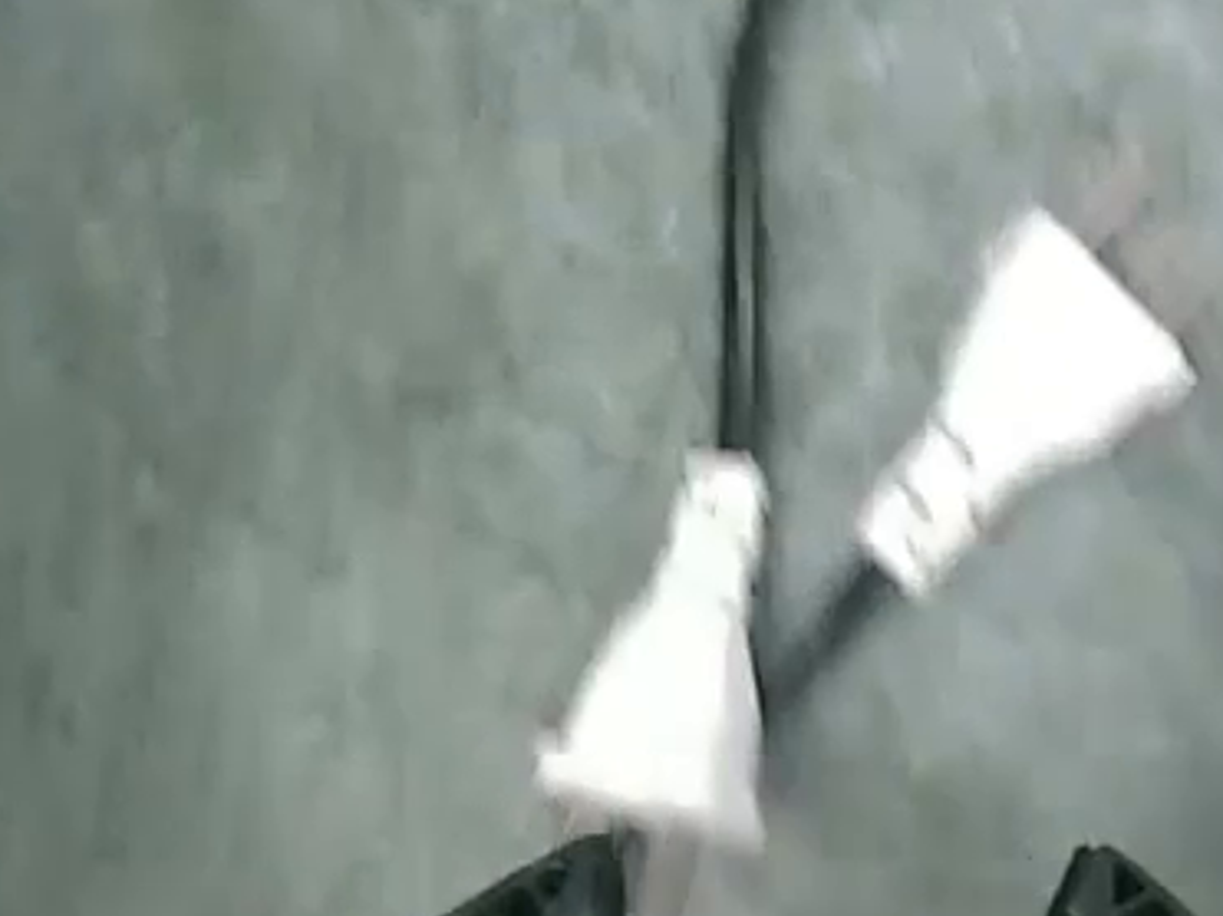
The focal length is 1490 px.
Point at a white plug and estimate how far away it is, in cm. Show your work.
Location: (1063, 360)
Edges: (862, 538), (1123, 287)
Apparent size = √((1123 − 862)² + (538 − 287)²) = 362 px
Real size ≈ 4.2 cm
Depth = focal length × real size / apparent size = 1490 × 4.2 / 362 = 17.3 cm
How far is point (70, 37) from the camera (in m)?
0.165
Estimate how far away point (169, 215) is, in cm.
16.7
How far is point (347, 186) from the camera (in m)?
0.169
